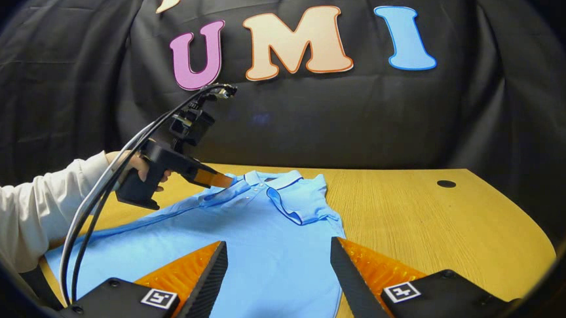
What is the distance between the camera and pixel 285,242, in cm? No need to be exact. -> 31 centimeters.
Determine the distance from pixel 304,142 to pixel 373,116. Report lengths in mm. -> roughly 249 millimeters
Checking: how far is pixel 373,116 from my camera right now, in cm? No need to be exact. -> The camera is 60 centimeters from pixel 373,116.
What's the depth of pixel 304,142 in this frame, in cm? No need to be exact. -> The camera is 70 centimeters from pixel 304,142.
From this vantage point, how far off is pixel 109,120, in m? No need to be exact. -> Around 0.75 meters.
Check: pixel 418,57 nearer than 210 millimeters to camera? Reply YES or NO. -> NO
